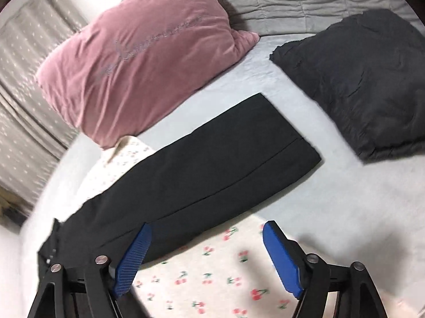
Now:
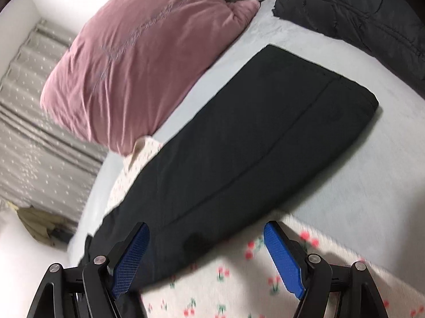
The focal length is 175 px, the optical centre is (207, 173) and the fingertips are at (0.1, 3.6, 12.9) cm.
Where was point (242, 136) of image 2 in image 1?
[229, 159]
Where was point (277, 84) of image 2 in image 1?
[259, 127]
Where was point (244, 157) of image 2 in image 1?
[230, 173]
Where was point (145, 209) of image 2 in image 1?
[137, 203]
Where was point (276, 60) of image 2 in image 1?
[262, 111]
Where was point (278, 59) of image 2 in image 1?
[264, 110]
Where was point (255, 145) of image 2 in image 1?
[238, 166]
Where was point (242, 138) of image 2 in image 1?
[229, 160]
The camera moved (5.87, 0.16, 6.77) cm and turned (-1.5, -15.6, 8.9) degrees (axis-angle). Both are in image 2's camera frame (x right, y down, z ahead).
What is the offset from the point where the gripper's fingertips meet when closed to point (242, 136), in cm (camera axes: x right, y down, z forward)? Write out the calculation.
Match in image 1: (229, 159)
Lens distortion: small
Without the rotation = (229, 159) rotated by (1.5, 15.6, -8.9) degrees = (277, 146)
Shift in x = 277 - 242 = 35 px
Pixels from centre = 277 - 207 = 70 px
Depth = (focal length * move right - pixels from centre * move ahead) / shift = (175 * 5.87 - 70 * 6.77) / 35 = (1027.25 - 473.9) / 35 = 553.35 / 35 = 15.8 cm
Right of the camera = (x - centre x) * depth / focal length = (242 - 207) * 15.8 / 175 = 3.2 cm
Down from the camera = (y - centre y) * depth / focal length = (136 - 173) * 15.8 / 175 = -3.3 cm
From the fingertips = (right, down, depth) - fingertips = (3.2, -3.3, 15.8) - (0.1, 3.6, 12.9) = (3.1, -6.9, 2.9) cm
Between the fingers? no
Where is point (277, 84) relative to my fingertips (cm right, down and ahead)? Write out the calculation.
Match in image 1: (259, 127)
Lens distortion: too large to triangulate
Depth ≈ 14.5 cm
Right of the camera ≈ 6.9 cm
Down from the camera ≈ -8.8 cm
From the fingertips = (right, down, depth) - fingertips = (6.9, -8.8, 14.5) - (0.1, 3.6, 12.9) = (6.8, -12.4, 1.6) cm
Between the fingers? no
